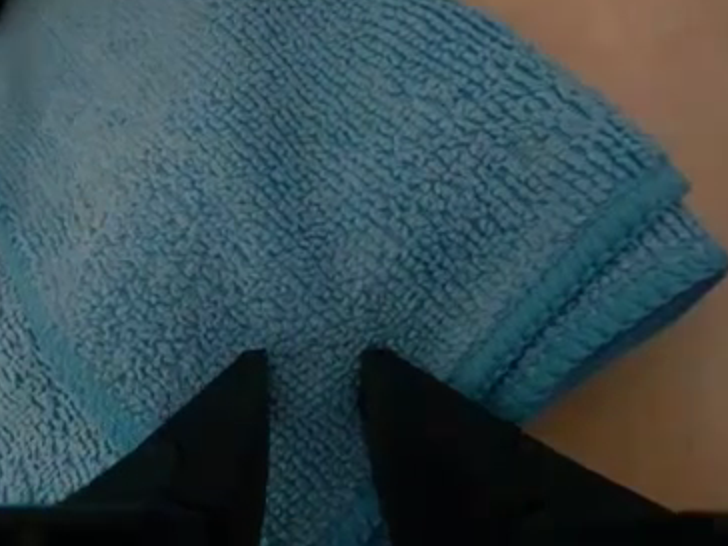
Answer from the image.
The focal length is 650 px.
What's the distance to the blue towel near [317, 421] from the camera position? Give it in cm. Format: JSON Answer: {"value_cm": 10.6}
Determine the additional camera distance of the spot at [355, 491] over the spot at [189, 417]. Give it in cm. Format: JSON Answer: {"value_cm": 2.7}
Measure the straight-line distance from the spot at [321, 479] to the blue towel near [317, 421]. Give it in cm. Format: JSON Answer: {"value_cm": 0.9}
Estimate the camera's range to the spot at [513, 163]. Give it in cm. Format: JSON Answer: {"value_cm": 10.8}
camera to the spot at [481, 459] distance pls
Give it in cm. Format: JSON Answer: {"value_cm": 7.1}
